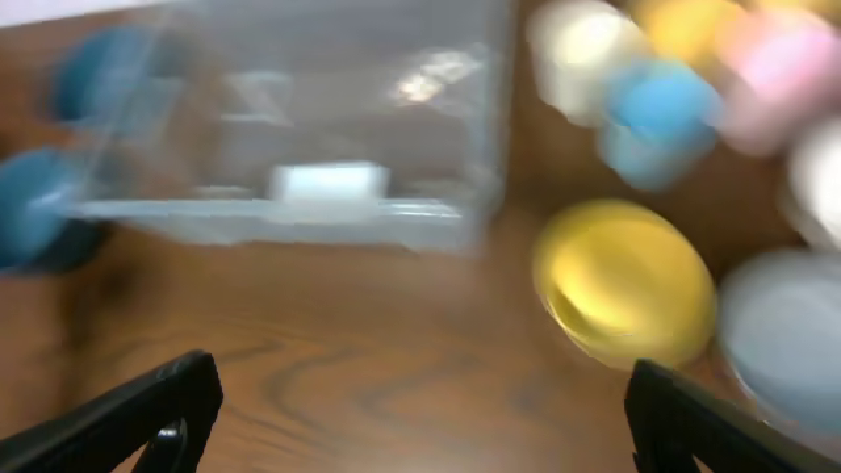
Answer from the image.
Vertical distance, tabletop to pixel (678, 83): 8 cm
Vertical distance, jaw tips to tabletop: 29 cm
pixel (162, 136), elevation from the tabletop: 8 cm
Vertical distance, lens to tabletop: 39 cm
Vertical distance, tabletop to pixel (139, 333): 0 cm
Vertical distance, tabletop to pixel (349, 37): 5 cm
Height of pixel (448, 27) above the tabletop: 4 cm
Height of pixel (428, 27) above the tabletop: 4 cm
